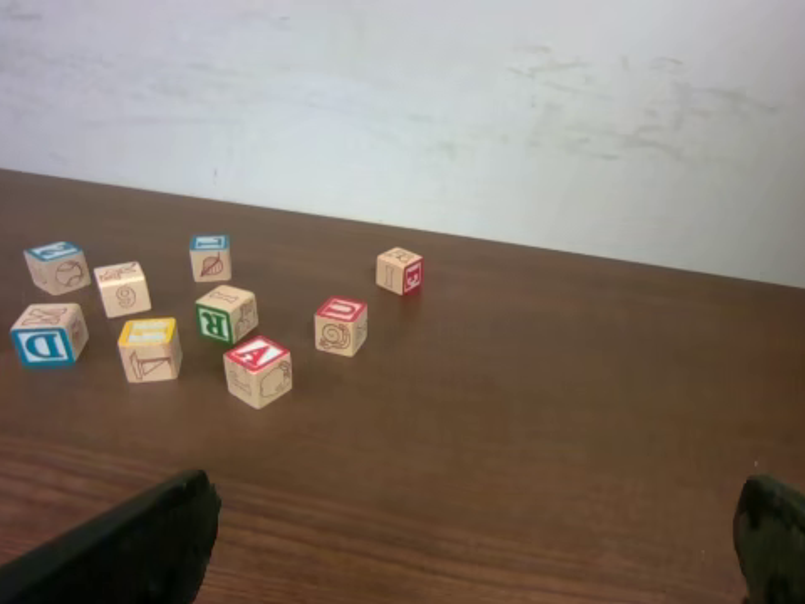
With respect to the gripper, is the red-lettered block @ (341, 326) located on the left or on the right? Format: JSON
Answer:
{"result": "left"}
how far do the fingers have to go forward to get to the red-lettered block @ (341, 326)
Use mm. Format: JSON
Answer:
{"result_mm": 279}
